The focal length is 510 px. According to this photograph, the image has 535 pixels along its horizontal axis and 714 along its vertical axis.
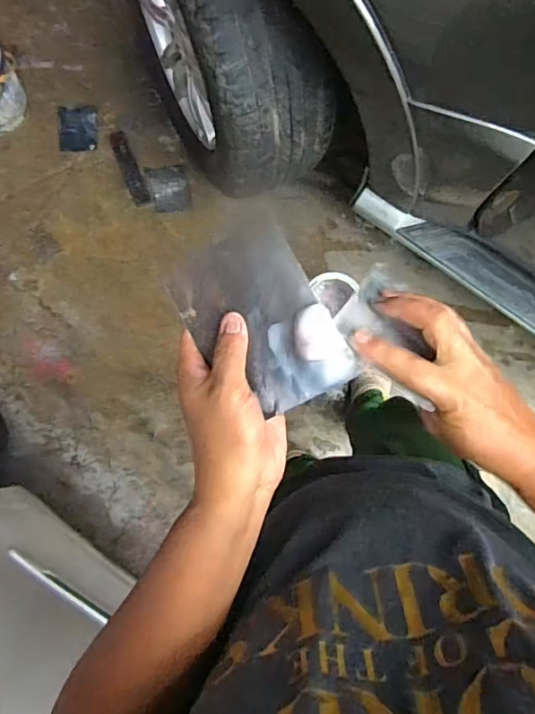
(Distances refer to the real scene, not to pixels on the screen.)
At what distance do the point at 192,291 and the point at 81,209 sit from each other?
1268mm

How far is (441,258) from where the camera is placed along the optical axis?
1.173 meters

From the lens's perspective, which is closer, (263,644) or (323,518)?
(263,644)

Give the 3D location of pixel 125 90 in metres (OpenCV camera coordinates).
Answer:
(-0.426, -0.798, 1.446)

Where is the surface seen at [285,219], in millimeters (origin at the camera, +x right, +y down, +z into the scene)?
(53, -409, 1470)

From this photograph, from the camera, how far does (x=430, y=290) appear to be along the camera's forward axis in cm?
159.6

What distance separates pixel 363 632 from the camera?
0.325 m

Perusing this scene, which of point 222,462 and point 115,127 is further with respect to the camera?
point 115,127

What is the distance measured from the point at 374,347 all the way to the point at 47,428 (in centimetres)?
130.1

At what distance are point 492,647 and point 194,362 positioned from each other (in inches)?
9.64

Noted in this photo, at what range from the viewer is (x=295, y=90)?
0.899 m

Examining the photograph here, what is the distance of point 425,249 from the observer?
1173 mm

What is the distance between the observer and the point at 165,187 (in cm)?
146.1

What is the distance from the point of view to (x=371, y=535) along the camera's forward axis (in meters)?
0.390

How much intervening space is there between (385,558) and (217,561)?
0.390 feet

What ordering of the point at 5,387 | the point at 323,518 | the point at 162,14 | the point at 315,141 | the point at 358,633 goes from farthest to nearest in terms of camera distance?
1. the point at 5,387
2. the point at 162,14
3. the point at 315,141
4. the point at 323,518
5. the point at 358,633

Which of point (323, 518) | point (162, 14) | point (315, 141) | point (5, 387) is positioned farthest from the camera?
point (5, 387)

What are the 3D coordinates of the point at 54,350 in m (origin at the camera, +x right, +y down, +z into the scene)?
(-0.611, -0.022, 1.442)

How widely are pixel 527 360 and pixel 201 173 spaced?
1122 millimetres

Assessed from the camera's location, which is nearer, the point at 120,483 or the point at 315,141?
the point at 315,141

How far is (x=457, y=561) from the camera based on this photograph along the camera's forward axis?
0.357 m

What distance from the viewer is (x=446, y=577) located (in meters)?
0.351

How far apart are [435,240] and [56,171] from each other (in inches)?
43.51
